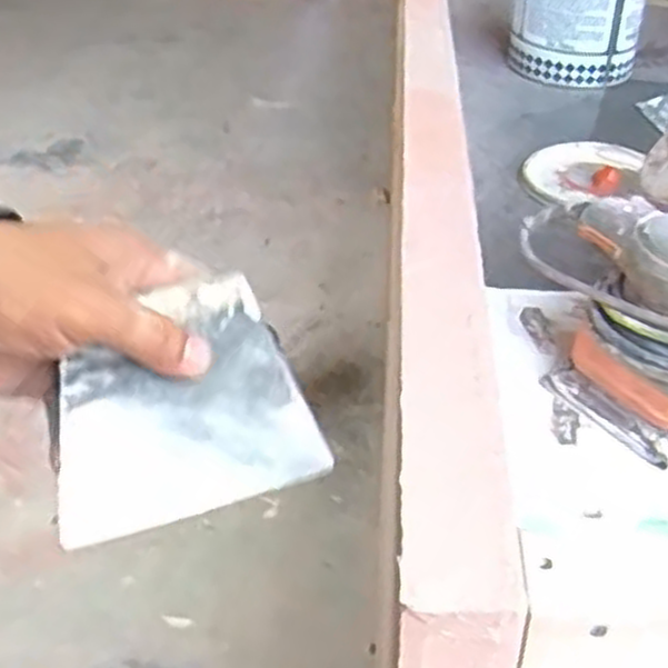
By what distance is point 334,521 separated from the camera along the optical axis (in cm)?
151.1

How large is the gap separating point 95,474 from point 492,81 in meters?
0.81

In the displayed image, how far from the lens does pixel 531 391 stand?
592 millimetres

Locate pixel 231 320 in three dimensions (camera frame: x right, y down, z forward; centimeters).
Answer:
(-4.7, -0.6, 40.5)

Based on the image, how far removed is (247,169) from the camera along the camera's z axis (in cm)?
230.2

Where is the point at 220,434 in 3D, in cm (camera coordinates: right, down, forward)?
(-4.9, 4.3, 38.6)

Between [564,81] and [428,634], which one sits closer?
[428,634]

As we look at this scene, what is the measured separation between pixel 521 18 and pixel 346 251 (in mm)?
959

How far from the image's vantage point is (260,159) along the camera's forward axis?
2349mm

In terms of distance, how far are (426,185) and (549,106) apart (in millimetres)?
406

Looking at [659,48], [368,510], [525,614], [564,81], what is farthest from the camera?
[368,510]

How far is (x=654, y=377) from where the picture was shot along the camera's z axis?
513mm

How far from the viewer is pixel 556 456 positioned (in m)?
0.55

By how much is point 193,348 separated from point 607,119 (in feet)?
2.19

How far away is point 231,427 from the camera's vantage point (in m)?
0.39

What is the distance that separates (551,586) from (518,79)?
0.78 m

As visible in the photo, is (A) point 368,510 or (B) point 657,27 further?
(A) point 368,510

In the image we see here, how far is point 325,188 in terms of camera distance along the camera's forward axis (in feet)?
7.33

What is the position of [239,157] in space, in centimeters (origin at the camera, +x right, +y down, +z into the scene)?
(-25.3, -47.7, 234.7)

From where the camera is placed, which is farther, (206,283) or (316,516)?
(316,516)

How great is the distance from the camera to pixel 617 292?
1.779 ft

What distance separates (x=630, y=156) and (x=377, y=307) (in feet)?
3.50

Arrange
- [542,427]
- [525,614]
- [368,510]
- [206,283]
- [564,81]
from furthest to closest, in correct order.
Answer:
[368,510] > [564,81] > [542,427] > [206,283] > [525,614]
